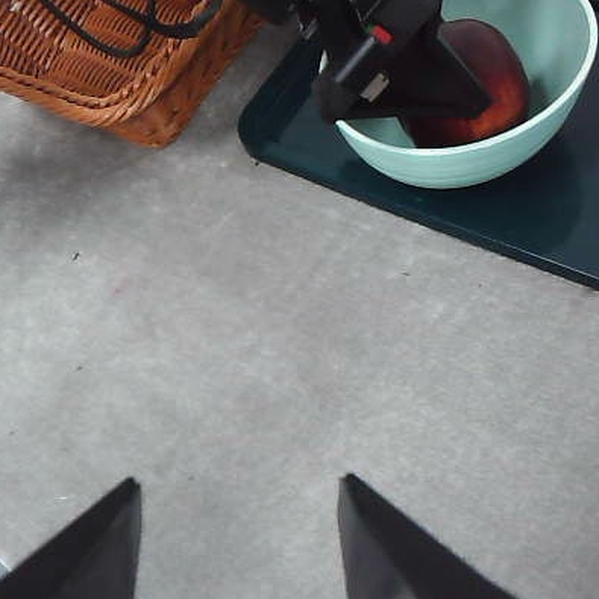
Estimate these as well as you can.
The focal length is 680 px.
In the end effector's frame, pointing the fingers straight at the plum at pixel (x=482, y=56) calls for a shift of 10.7 centimeters right and 7.7 centimeters up.
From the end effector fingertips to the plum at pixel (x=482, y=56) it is 25.5 centimeters.
